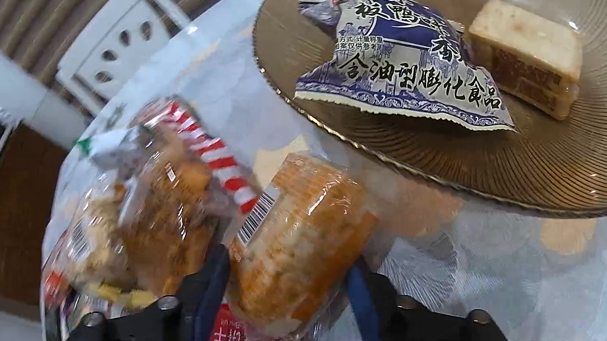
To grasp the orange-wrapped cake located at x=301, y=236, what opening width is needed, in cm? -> 5
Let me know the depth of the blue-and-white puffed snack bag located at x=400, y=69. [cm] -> 10
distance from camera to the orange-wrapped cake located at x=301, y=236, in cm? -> 10
